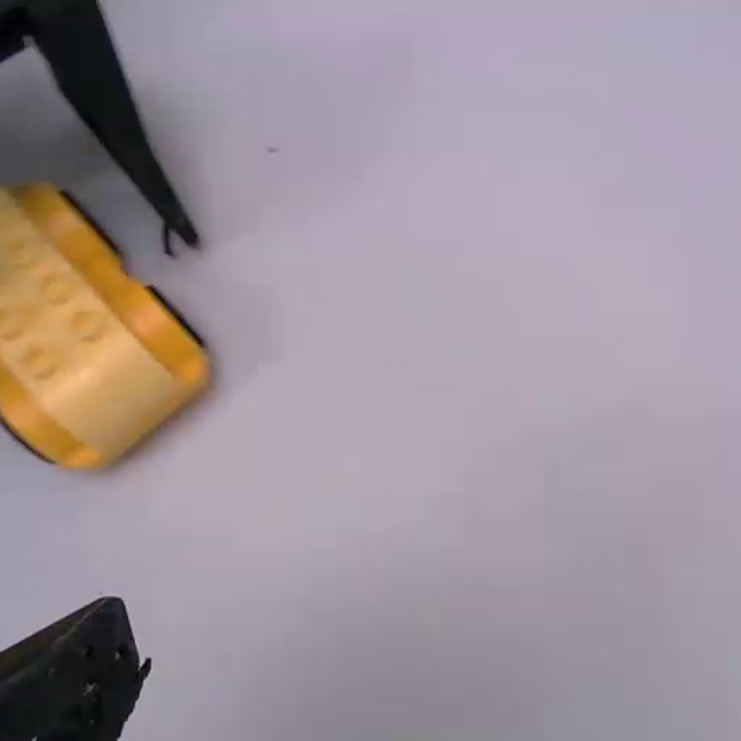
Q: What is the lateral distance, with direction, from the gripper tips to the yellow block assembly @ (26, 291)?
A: 0.125 m to the left.
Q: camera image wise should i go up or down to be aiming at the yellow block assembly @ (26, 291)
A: Up.
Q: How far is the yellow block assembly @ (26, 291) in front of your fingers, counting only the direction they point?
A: Roughly 0.112 m.
